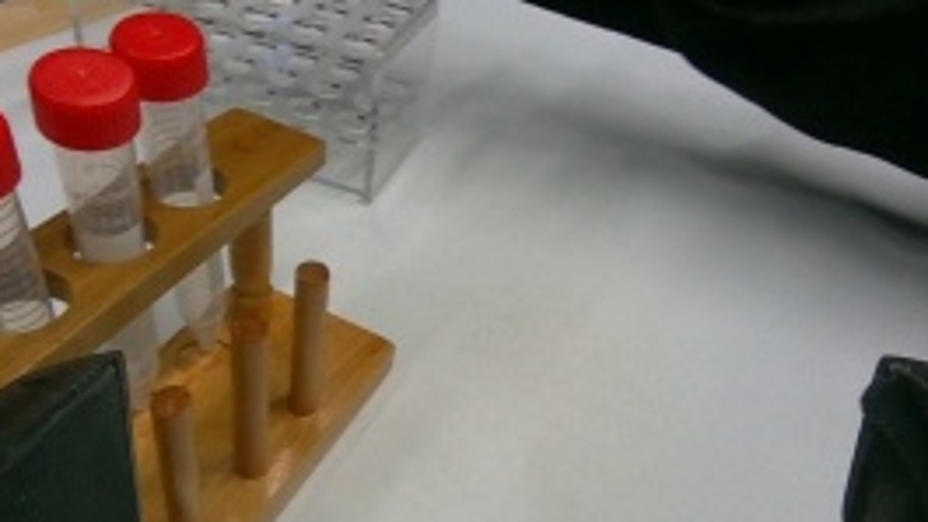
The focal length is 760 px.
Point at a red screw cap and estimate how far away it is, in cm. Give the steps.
Position in the image: (155, 36)
Edges: (159, 15), (159, 99)
Size in the image = 99 − 15 = 84 px
Physical size ≈ 2.0 cm
Depth = focal length × physical size ÷ size in the image = 760 × 2.0 ÷ 84 = 18.1 cm
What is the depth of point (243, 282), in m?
0.259
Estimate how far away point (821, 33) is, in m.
0.341
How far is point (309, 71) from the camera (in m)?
0.333
